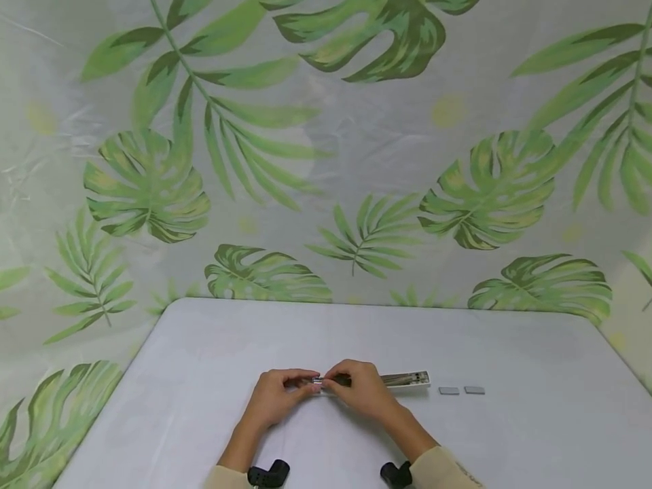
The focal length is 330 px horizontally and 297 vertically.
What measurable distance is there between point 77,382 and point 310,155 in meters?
0.539

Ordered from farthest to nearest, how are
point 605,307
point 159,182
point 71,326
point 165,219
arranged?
point 605,307 → point 165,219 → point 159,182 → point 71,326

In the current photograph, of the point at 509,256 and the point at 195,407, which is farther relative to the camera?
the point at 509,256

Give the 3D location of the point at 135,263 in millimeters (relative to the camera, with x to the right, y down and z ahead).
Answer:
(-393, 43, 667)

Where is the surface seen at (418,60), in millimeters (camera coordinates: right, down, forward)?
(124, -274, 445)

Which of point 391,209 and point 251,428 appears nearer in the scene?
point 251,428

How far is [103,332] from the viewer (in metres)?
0.567

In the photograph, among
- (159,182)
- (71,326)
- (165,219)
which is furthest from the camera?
(165,219)

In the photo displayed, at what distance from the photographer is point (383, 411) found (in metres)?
0.499

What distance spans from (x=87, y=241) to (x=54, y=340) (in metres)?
0.177

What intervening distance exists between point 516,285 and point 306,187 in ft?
1.730

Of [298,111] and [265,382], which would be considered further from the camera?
[265,382]

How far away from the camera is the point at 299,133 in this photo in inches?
20.39

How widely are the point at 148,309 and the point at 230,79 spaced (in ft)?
1.806

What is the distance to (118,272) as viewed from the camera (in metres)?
0.606

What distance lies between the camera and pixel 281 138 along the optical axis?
530 millimetres

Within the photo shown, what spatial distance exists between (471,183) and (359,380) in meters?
0.421

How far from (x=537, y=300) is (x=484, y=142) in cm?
45.9

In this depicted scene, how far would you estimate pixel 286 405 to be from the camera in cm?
55.5

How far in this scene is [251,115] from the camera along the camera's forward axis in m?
0.518

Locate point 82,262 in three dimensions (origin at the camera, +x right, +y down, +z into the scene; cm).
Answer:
(-39.7, 3.4, 52.5)

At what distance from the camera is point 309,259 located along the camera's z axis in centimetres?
69.4

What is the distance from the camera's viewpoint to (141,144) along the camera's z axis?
0.533 m
